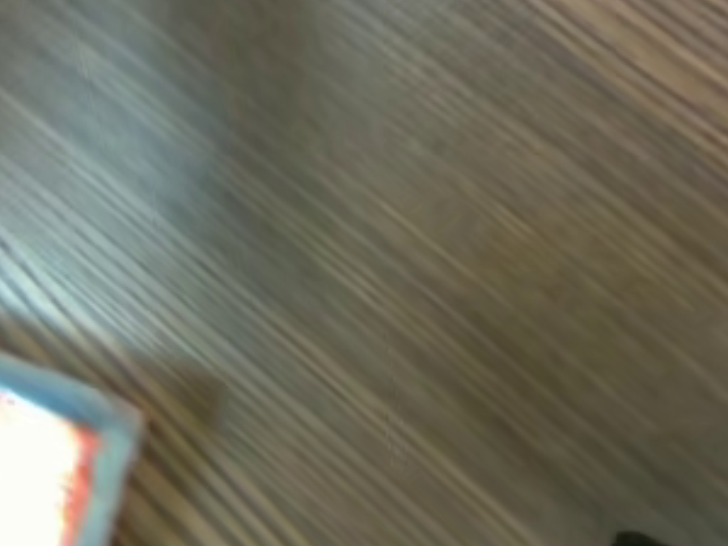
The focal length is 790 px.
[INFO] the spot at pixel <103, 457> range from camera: 6.5 inches.
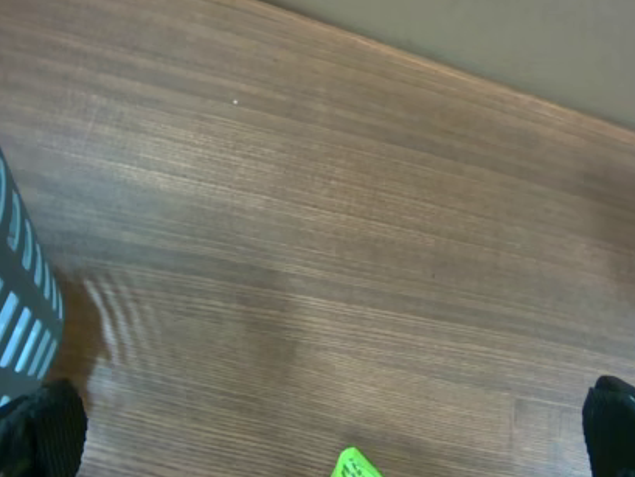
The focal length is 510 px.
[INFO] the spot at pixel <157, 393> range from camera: 12.5 inches.
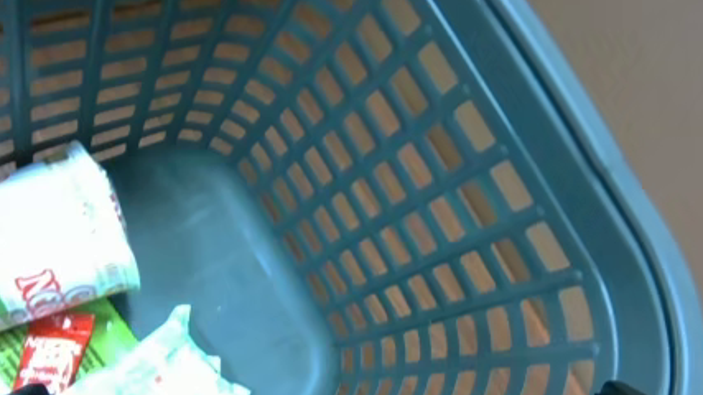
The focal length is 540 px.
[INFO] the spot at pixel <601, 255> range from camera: 8.6 inches.
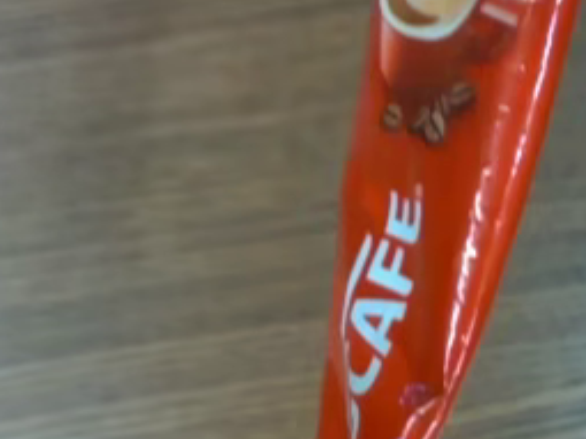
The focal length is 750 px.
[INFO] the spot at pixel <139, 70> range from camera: 6.2 inches.
